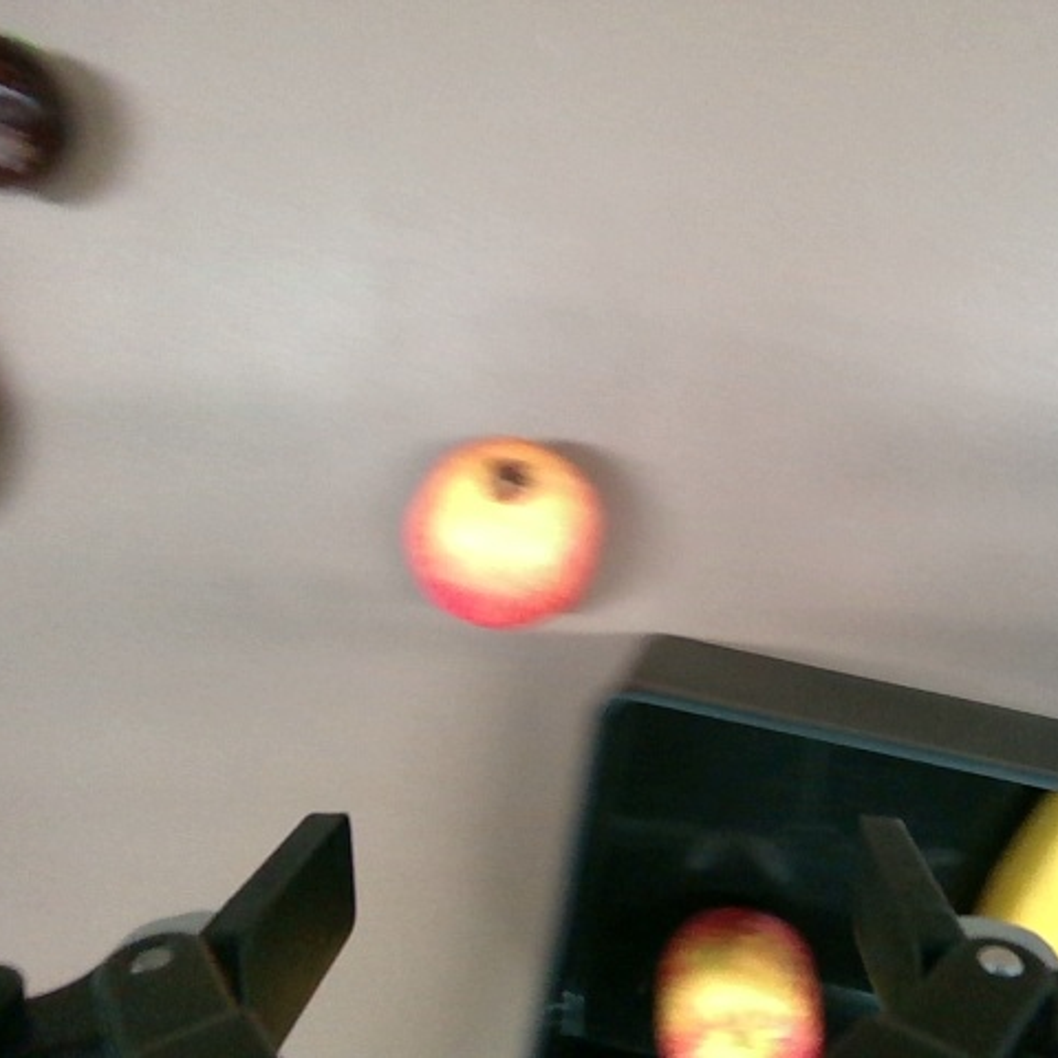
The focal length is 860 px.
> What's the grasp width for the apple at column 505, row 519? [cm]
7.6
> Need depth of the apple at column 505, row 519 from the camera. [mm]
321
